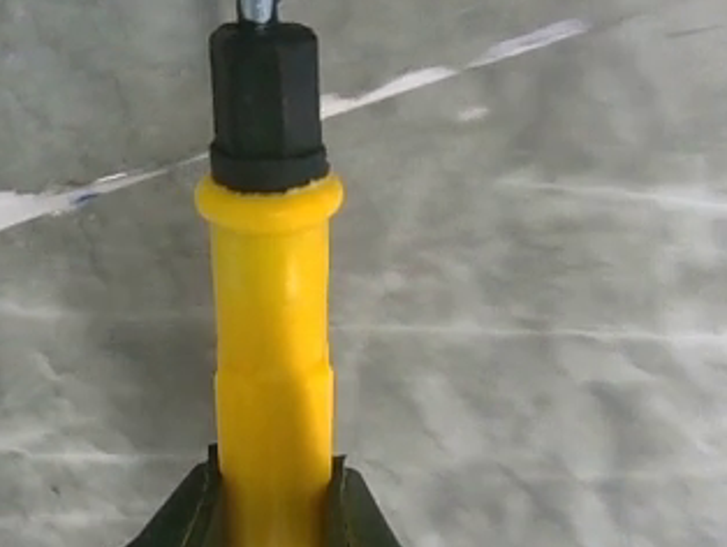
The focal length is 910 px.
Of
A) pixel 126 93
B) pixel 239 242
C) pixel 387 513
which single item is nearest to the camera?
pixel 239 242

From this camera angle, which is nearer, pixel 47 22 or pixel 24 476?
pixel 47 22

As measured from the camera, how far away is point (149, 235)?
147 millimetres

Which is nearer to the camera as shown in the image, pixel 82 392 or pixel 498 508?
pixel 82 392

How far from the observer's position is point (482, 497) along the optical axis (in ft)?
0.63

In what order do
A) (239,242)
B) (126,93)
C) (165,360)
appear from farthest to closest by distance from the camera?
1. (165,360)
2. (126,93)
3. (239,242)

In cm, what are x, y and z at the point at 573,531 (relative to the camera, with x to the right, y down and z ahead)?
(4.8, 5.9, 20.6)

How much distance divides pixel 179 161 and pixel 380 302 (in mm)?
44

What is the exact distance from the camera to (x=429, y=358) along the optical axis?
173mm

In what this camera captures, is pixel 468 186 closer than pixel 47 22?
No

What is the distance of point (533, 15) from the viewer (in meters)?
0.15

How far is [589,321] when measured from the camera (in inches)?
7.08

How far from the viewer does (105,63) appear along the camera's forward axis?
134mm

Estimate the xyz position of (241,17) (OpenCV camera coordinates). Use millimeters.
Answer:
(-15, -32, 118)

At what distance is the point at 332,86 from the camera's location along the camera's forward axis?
0.14 meters

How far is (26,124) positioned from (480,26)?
0.07m

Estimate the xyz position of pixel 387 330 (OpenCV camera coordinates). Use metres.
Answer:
(0.004, 0.011, 0.167)

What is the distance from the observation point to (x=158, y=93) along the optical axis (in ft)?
0.45

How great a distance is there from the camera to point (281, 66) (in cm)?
11.1

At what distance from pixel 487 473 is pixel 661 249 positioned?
0.187ft

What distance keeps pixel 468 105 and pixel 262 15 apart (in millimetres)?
48

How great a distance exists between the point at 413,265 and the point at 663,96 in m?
0.05

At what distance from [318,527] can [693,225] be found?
9.3 centimetres
